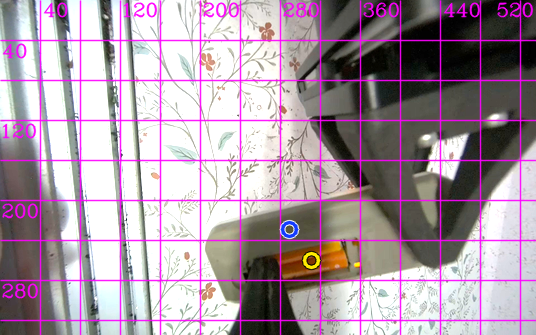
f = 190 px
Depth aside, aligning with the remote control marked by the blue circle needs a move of 1.2 centimetres right and 2.2 centimetres up.
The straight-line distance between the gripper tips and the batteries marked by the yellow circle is 2.4 centimetres.
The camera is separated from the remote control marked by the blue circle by 8.8 centimetres.
